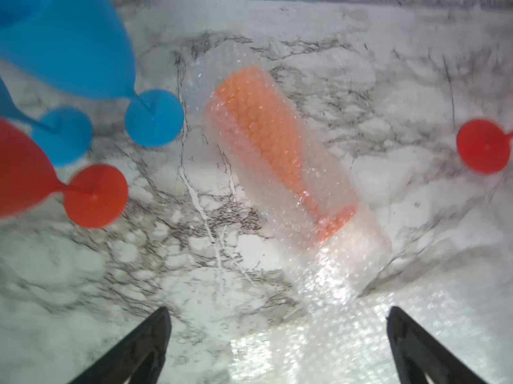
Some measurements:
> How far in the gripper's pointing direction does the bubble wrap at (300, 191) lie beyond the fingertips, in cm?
11.3cm
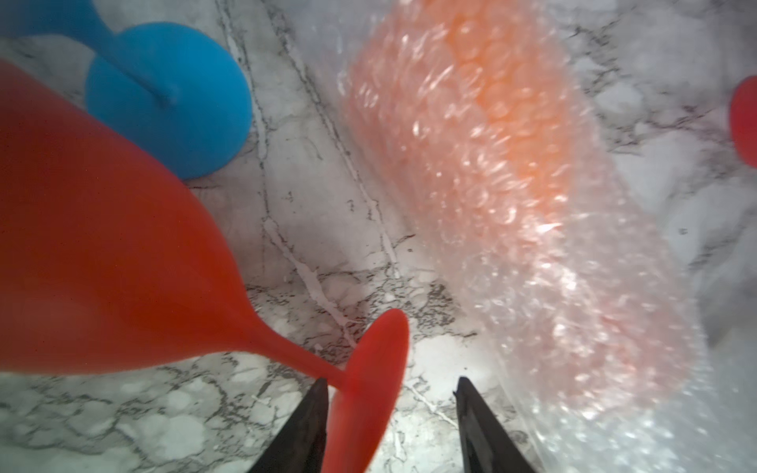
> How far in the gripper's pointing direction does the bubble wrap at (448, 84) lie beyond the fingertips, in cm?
3.1cm
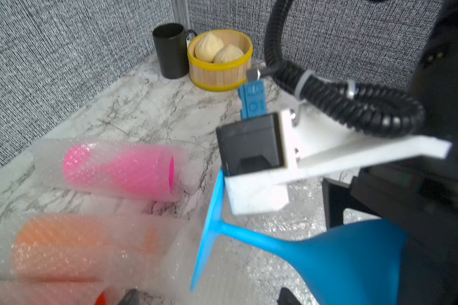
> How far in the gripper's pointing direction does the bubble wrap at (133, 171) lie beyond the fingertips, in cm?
23.2cm
